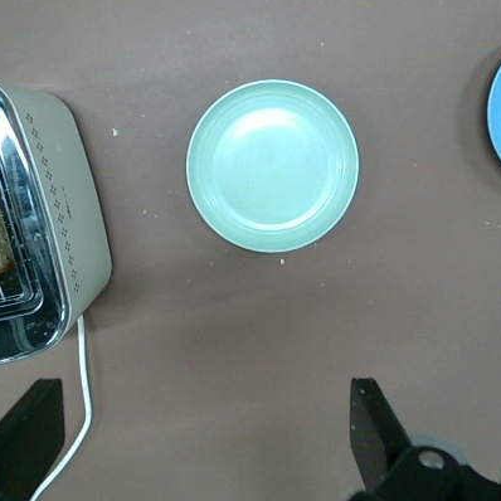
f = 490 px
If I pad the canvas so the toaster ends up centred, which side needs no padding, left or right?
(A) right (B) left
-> (A) right
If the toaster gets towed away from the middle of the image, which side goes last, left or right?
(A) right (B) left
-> (A) right
